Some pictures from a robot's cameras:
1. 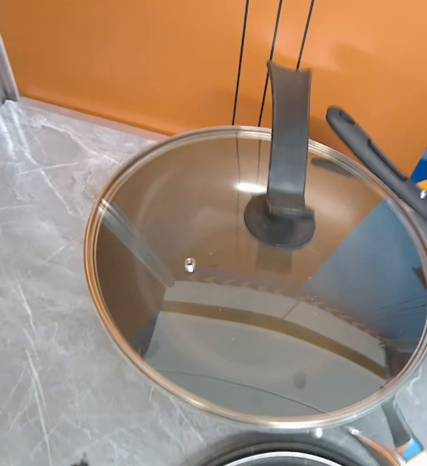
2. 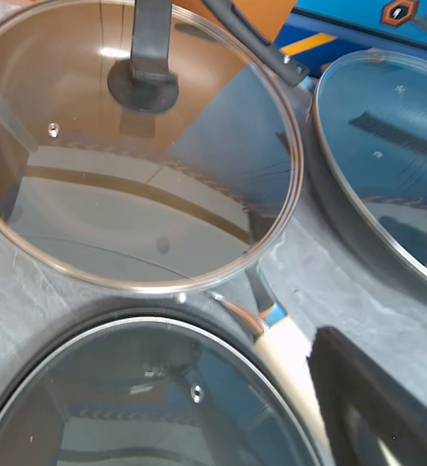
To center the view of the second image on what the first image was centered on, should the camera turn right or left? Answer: left
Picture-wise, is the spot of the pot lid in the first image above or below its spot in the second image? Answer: below
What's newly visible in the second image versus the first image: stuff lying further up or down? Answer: down
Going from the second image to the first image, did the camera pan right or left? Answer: left
